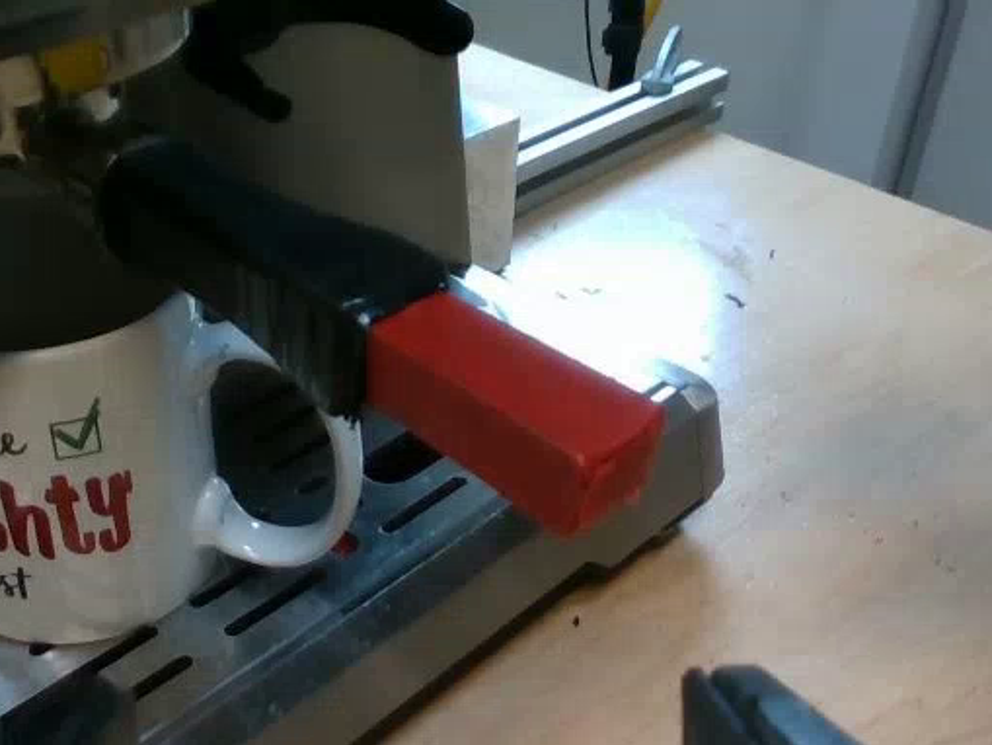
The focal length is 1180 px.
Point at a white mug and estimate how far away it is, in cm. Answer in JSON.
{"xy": [45, 391], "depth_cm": 26.8}
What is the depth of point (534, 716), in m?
0.38
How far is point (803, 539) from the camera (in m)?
0.44
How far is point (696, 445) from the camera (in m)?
0.42
